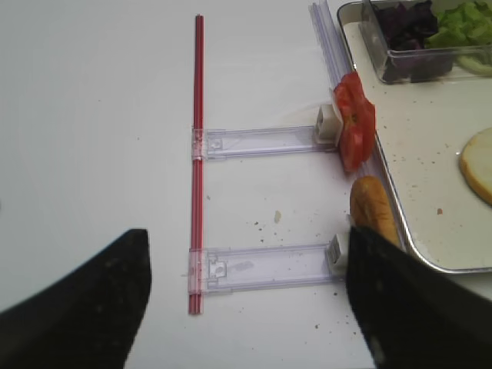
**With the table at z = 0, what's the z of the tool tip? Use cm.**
I'd estimate 21.0 centimeters.

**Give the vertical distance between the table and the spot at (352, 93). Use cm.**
It's 6.1 centimeters up.

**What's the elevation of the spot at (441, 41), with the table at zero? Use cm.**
Its height is 2.8 centimeters.

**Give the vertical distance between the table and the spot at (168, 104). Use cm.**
It's 0.0 centimeters up.

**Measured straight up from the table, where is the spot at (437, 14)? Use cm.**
Its height is 2.4 centimeters.

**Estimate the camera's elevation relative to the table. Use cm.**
The camera is at 32.7 centimeters.

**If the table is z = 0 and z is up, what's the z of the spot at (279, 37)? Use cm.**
Its height is 0.0 centimeters.

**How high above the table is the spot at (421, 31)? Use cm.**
Its height is 2.0 centimeters.

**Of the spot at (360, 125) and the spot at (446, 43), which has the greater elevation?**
It's the spot at (360, 125).

